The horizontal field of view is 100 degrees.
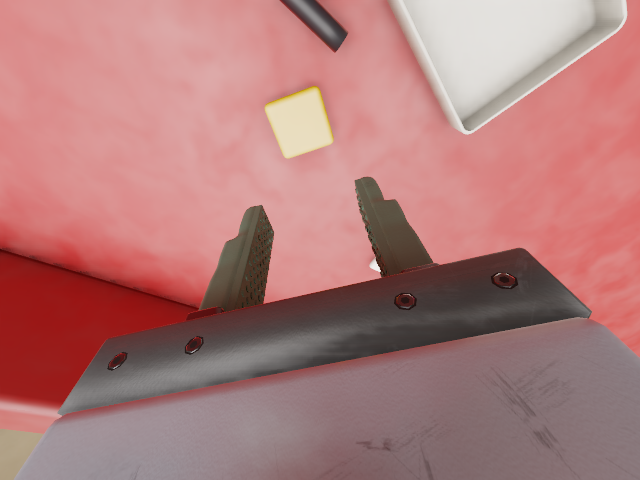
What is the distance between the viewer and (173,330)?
70mm

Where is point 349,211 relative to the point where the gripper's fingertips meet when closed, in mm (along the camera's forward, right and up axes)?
(149, 37, 13)

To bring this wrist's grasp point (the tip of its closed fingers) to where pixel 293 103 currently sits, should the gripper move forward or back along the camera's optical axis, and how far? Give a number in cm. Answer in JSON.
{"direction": "forward", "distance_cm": 7.3}

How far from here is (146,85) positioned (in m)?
0.221

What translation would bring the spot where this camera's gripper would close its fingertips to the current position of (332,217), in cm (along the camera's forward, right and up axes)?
(15.3, 1.9, 0.7)

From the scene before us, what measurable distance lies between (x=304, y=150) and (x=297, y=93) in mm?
47

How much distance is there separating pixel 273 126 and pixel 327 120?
0.047 meters

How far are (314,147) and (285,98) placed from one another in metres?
0.047

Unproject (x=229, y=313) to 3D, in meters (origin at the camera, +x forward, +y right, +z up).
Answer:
(0.070, -0.023, -0.019)

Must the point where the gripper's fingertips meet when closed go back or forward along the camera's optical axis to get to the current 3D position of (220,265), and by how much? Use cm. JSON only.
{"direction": "back", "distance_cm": 4.0}

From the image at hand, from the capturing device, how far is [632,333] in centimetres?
47.5

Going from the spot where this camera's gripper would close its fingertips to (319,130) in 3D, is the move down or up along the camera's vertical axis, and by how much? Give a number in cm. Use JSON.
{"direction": "up", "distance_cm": 7.8}

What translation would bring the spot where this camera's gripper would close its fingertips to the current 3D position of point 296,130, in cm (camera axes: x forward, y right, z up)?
(8.6, -1.6, 7.8)

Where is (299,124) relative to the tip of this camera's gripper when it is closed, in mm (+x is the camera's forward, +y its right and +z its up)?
(83, -13, 82)

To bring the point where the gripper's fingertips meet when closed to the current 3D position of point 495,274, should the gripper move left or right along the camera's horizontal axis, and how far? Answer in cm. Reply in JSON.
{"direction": "right", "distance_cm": 4.2}

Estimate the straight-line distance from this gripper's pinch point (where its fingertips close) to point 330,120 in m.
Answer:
0.129

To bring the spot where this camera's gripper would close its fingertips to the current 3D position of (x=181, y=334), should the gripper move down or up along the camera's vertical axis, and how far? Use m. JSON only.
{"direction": "down", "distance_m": 0.042}

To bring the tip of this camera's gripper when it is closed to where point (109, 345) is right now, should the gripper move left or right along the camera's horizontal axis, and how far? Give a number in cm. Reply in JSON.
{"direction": "left", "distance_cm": 5.2}

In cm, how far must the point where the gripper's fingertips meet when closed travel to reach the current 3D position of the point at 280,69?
14.0

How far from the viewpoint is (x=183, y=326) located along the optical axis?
7.1 cm
